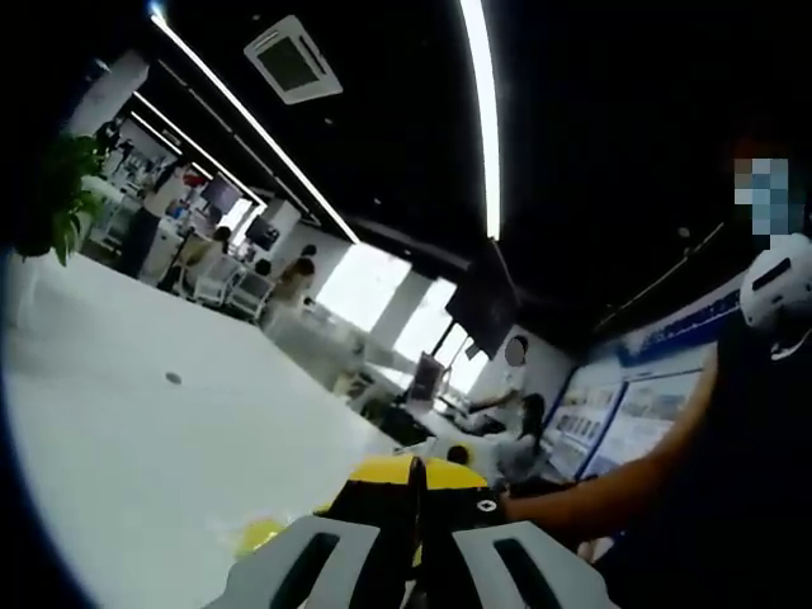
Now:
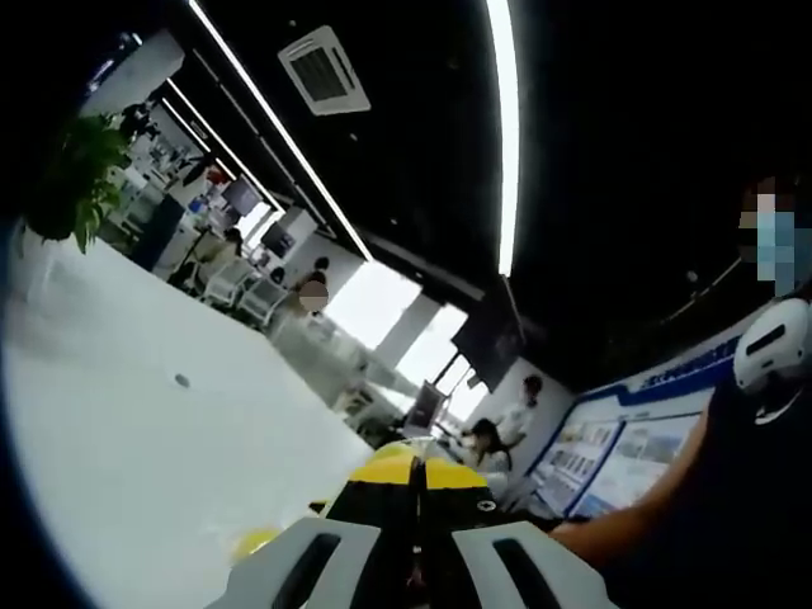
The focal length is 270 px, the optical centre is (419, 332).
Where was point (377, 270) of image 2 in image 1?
[365, 252]
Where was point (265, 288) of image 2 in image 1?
[253, 282]
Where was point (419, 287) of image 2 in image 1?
[408, 264]
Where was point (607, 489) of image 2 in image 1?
[615, 449]
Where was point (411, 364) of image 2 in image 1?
[408, 342]
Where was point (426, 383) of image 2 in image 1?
[424, 355]
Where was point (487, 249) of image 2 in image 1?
[473, 219]
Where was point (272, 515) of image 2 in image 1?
[276, 508]
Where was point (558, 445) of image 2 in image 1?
[563, 410]
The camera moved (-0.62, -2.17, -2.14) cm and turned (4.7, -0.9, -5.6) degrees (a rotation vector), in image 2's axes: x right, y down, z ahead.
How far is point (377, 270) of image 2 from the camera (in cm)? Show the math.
Same point in image 1: (365, 252)
Lens distortion: small
With the camera's turn undone = (365, 252) rotated by (-4.7, 0.9, 5.6) degrees = (377, 271)
Shift in y = 271 - 270 = 1 px, too small to triangulate
Depth by eye ≈ 566.6 cm
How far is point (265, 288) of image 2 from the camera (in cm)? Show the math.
Same point in image 1: (253, 282)
Lens distortion: too large to triangulate
Depth by eye ≈ 285.4 cm
